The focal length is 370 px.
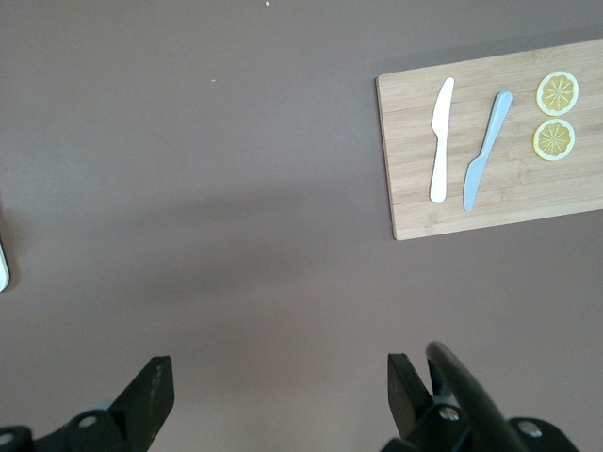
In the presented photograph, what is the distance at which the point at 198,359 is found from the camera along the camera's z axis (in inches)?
23.17

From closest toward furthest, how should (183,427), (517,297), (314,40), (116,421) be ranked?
(116,421) < (314,40) < (517,297) < (183,427)

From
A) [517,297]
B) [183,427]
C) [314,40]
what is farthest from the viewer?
[183,427]

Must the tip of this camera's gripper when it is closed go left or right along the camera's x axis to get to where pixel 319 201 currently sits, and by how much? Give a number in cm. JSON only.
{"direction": "right", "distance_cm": 3.5}

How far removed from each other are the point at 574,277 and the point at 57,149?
80.9cm

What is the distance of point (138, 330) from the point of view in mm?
579

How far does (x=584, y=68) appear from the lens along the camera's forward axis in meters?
0.506

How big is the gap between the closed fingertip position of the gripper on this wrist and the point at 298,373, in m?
0.466

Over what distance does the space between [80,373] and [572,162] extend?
83.2cm

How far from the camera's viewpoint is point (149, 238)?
552mm

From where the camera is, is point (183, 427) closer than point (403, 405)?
No

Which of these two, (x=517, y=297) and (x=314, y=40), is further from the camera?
(x=517, y=297)

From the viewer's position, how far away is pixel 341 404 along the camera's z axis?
60.5 centimetres

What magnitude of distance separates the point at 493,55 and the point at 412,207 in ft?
0.788

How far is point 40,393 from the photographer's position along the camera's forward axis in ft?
1.959

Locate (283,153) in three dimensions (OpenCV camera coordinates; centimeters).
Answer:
(-3.0, -10.8, 53.0)

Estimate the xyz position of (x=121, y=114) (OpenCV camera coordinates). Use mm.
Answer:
(-261, -162, 518)

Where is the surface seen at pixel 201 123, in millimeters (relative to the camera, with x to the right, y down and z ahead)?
(-147, -149, 521)

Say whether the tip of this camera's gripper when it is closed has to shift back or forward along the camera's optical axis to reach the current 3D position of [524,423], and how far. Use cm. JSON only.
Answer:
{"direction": "back", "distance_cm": 6.4}

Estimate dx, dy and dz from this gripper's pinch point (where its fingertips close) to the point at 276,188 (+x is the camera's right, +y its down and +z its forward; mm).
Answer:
(-29, -117, 376)

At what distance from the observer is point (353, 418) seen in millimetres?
610

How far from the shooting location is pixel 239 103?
1.694ft

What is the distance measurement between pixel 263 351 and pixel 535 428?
52.9 cm

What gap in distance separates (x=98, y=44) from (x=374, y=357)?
0.620m

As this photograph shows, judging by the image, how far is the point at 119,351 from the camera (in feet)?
1.920

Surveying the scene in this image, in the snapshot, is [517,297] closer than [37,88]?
No

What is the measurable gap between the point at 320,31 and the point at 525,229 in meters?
0.421
